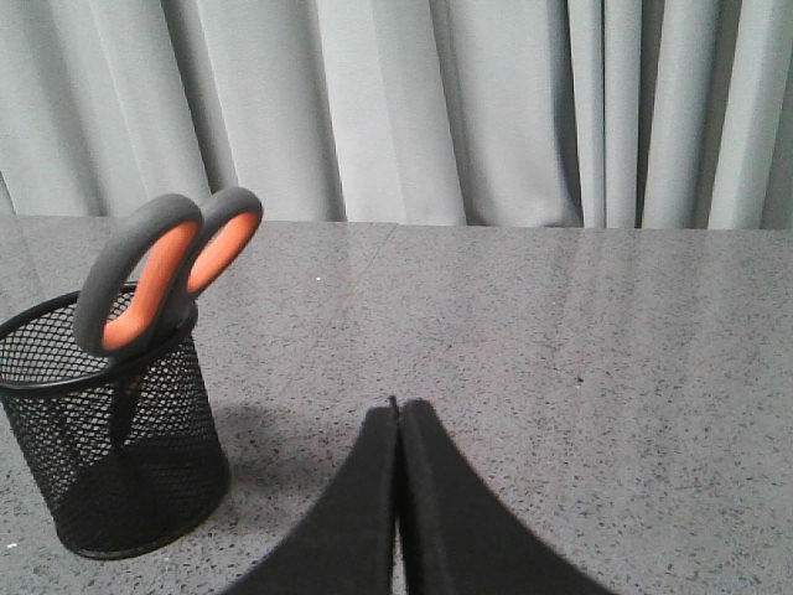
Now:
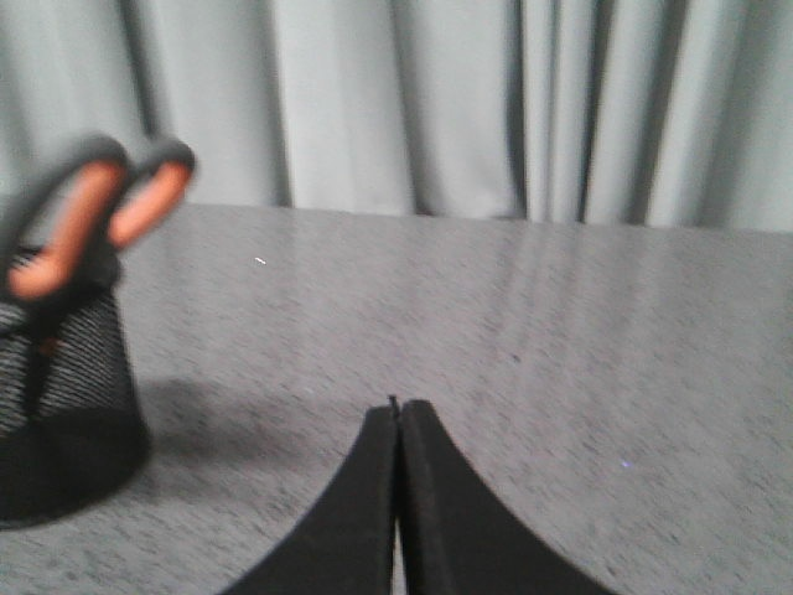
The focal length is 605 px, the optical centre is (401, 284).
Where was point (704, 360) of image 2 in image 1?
[777, 378]
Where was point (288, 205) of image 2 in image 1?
[341, 219]
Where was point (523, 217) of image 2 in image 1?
[578, 225]
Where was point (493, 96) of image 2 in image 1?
[544, 102]
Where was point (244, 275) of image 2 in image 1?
[303, 295]
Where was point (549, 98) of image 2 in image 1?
[602, 103]
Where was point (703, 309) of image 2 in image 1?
[773, 322]
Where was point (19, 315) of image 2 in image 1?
[108, 362]
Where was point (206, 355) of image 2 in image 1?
[273, 380]
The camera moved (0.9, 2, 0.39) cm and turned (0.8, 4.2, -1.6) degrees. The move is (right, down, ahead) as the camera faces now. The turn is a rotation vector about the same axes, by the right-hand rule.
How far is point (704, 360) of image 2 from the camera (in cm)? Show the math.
Same point in image 1: (777, 378)
Lens distortion: small
With the camera's turn undone = (777, 378) rotated by (-0.8, -4.2, 1.6) degrees = (716, 392)
Disparity in y = 392 - 360 = 32 px
Pixels from centre = 392 - 284 = 108 px
Depth = (focal length · move down - pixels from centre · move ahead) / disparity = (605 · 2 - 108 · 0.39) / 32 = (1210 - 42.12) / 32 = 1167.88 / 32 = 36.5 cm
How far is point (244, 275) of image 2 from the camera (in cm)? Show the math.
Same point in image 1: (303, 295)
Lens distortion: small
With the camera's turn undone = (303, 295) rotated by (-0.8, -4.2, 1.6) degrees = (256, 300)
Disparity in y = 300 - 275 = 25 px
Pixels from centre = 300 - 284 = 16 px
Depth = (focal length · move down - pixels from centre · move ahead) / disparity = (605 · 2 - 16 · 0.39) / 25 = (1210 - 6.24) / 25 = 1203.76 / 25 = 48.2 cm
